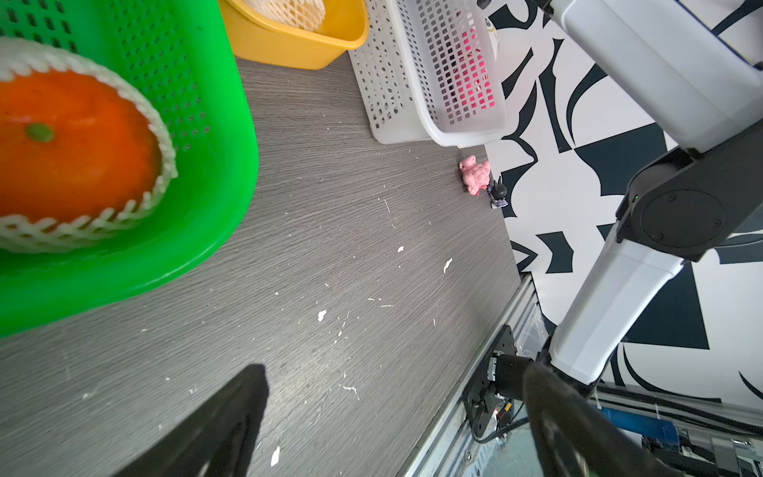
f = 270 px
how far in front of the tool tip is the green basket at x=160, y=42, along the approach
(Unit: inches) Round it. 4 inches
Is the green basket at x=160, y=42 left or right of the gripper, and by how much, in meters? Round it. 0.12 meters left
